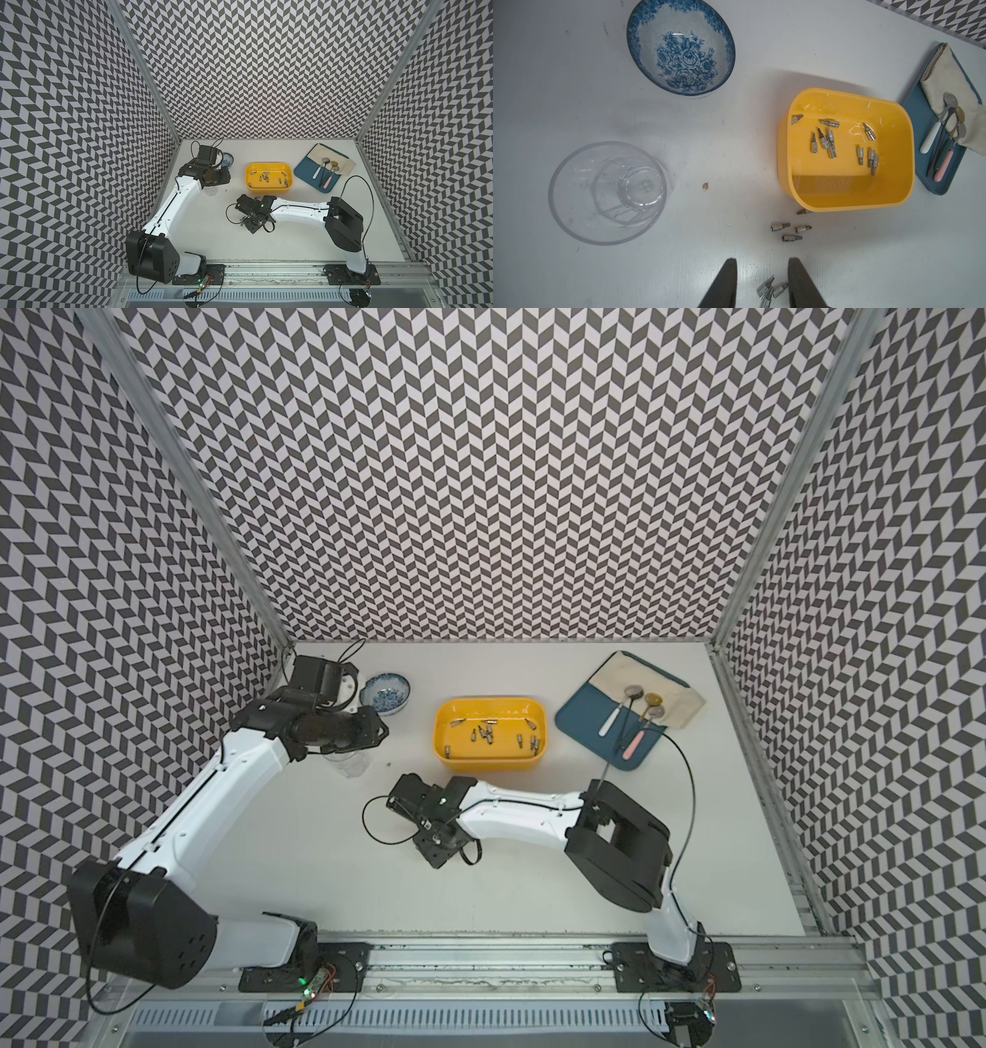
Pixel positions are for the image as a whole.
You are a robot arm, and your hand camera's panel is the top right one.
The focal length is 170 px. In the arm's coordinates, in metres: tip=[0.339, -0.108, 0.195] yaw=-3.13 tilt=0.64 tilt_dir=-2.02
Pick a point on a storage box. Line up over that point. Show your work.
Storage box: at (787, 149)
Where the gripper would land: (711, 207)
Error right in the image ≈ 0.093 m
Error up in the image ≈ 0.077 m
Image right, in the arm's axes = (cos(yaw), sin(yaw)) = (cos(-3.13), sin(-3.13)) = (-1.000, -0.012)
Image up, in the arm's axes = (-sin(yaw), cos(yaw)) = (0.012, -1.000)
Move = error right × image right + error up × image up = 0.093 × (-1.000, -0.012) + 0.077 × (0.012, -1.000) = (-0.092, -0.078) m
New position = tip + move = (0.339, -0.108) + (-0.092, -0.078) = (0.247, -0.186) m
Length of the move = √((-0.092)² + (-0.078)²) = 0.121 m
Lined up before moving (within 0.02 m)? 0.121 ≥ 0.02, so no
